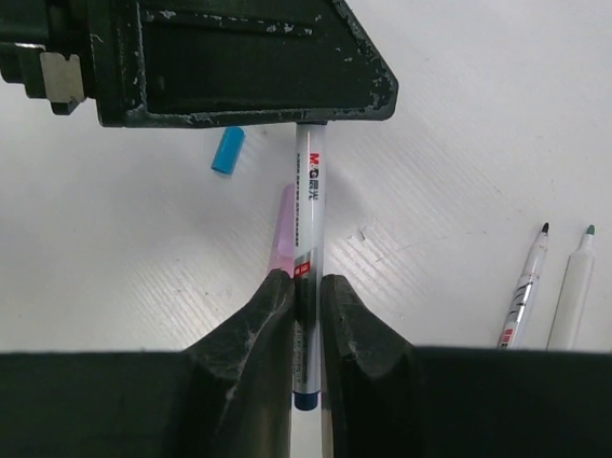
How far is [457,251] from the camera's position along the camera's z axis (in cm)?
25.3

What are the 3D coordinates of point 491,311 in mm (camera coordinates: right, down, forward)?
(109, 49, 245)

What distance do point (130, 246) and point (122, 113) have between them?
18.7cm

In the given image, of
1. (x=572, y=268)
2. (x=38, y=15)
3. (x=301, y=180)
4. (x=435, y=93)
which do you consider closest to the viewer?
(x=38, y=15)

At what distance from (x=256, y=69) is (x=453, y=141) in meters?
0.183

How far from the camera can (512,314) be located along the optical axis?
0.241 metres

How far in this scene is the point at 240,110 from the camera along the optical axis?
0.114 meters

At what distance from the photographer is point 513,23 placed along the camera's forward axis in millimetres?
273

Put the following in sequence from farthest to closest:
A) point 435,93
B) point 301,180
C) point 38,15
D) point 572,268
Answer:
1. point 435,93
2. point 572,268
3. point 301,180
4. point 38,15

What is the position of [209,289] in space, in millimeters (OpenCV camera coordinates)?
(-59, 37, 260)

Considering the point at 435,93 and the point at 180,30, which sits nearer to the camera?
the point at 180,30

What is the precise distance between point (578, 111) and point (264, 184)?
0.202m

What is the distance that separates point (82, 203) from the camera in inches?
10.85

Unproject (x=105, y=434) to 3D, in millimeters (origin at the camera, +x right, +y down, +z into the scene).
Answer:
(-14, 15, 30)

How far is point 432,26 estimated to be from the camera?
27.6 centimetres

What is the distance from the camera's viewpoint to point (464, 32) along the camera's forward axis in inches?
10.79

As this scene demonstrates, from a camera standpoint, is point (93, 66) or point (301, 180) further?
point (301, 180)

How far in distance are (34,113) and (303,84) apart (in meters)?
0.250

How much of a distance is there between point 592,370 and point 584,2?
329 millimetres

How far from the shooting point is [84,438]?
0.097 ft

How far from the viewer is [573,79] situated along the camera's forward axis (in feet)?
0.865

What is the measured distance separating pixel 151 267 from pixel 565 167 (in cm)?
26.3

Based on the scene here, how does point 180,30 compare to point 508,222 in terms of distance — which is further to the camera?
point 508,222
